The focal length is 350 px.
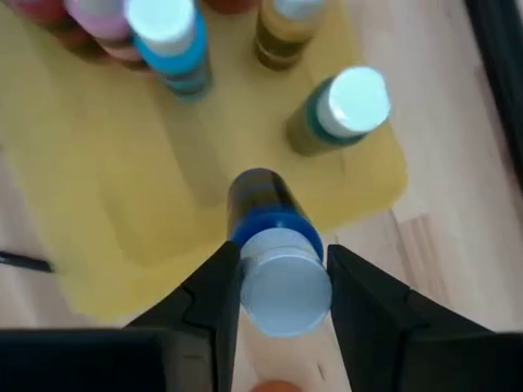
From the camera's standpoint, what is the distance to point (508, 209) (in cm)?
26.2

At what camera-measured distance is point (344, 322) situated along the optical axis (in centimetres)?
8.7

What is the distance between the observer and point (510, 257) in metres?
0.265

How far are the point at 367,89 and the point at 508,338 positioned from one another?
12.3 cm

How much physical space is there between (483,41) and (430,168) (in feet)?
0.312

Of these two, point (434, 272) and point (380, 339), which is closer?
point (380, 339)

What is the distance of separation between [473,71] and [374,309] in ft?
0.818

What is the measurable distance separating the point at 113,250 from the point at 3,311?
0.282 feet

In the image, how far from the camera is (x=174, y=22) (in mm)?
142

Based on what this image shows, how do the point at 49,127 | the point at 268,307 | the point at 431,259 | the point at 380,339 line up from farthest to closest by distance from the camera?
the point at 431,259 > the point at 49,127 > the point at 268,307 > the point at 380,339

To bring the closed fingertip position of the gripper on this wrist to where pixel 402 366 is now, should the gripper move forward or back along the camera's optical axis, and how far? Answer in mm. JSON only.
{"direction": "back", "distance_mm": 48}

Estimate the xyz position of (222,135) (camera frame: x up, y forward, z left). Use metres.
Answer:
(0.041, 0.242, 0.027)

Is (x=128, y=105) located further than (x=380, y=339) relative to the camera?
Yes

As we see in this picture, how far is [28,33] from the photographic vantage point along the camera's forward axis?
0.228m

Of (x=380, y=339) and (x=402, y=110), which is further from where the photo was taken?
(x=402, y=110)

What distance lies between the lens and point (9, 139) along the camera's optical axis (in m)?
0.231

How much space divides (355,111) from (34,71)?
0.212m

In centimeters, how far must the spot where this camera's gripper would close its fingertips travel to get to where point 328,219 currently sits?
14.7

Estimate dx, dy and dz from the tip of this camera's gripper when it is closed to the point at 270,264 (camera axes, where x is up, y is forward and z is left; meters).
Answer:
(0.001, -0.016, 0.005)

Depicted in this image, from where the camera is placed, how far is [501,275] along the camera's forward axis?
26.5cm

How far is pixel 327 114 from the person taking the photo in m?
0.153

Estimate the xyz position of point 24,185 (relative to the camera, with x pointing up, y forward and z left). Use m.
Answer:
(0.007, 0.233, 0.160)

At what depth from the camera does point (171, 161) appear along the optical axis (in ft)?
0.788

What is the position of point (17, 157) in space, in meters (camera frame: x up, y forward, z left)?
(0.026, 0.232, 0.163)

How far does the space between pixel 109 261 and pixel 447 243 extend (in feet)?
0.787

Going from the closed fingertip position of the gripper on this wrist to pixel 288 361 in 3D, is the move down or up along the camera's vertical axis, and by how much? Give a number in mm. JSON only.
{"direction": "down", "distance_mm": 99}

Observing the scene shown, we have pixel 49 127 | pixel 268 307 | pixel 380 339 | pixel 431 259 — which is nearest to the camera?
pixel 380 339
